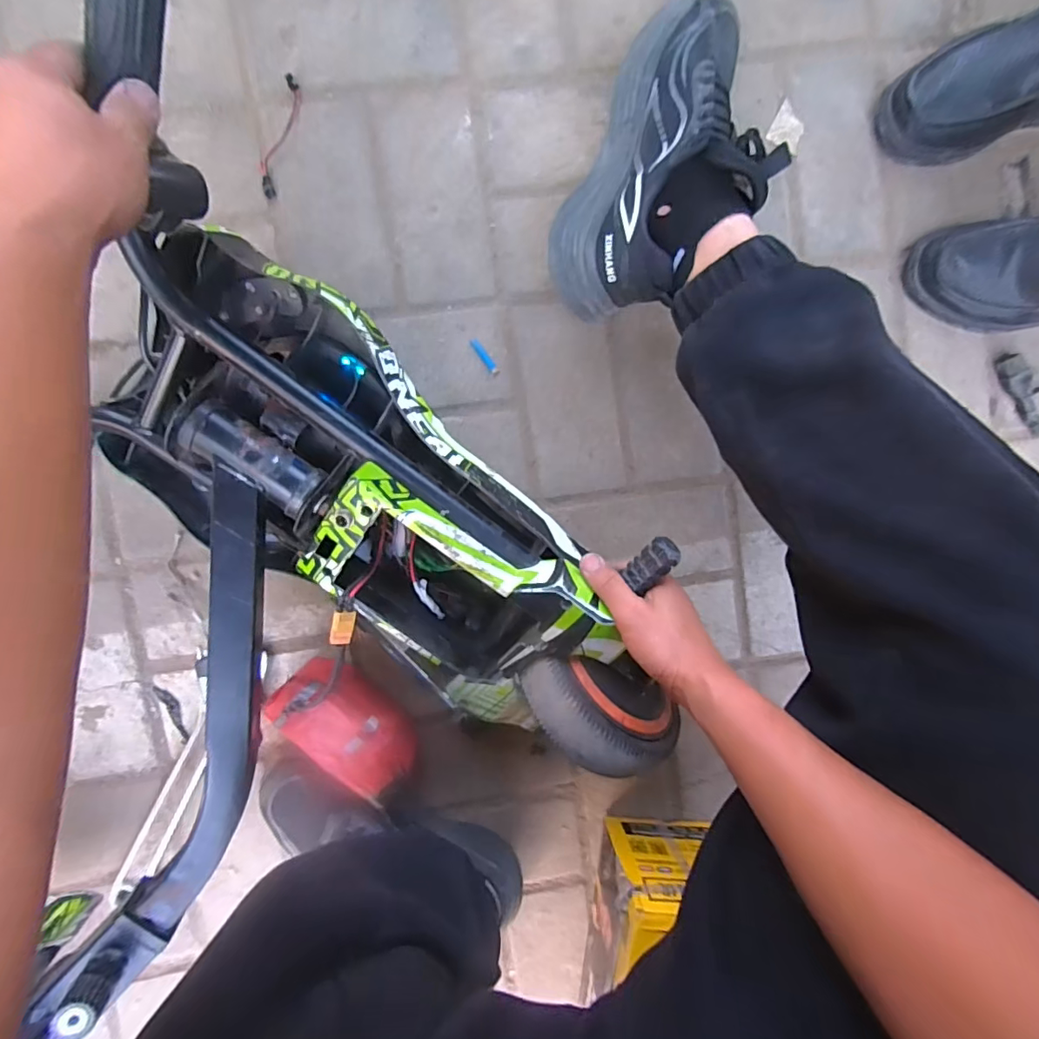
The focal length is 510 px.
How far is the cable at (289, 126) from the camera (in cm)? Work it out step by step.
Edges: (295, 77), (264, 196)
Real span ≈ 11.1 cm
Span in pixels = sqrt((295 - 264)^2 + (196 - 77)^2) = 123 px
Distance from the camera = focal length * real span / span in pixels = 510 * 11.1 / 123 = 46.0 cm
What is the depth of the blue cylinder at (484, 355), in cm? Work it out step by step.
Edges: (471, 340), (496, 373)
Real span ≈ 4.0 cm
Span in pixels = sqrt((496 - 471)^2 + (373 - 340)^2) = 41 px
Distance from the camera = focal length * real span / span in pixels = 510 * 4.0 / 41 = 49.8 cm
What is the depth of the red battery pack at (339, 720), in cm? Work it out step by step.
Edges: (290, 677), (403, 779)
Real span ≈ 13.9 cm
Span in pixels = sqrt((403 - 290)^2 + (779 - 677)^2) = 152 px
Distance from the camera = focal length * real span / span in pixels = 510 * 13.9 / 152 = 46.6 cm
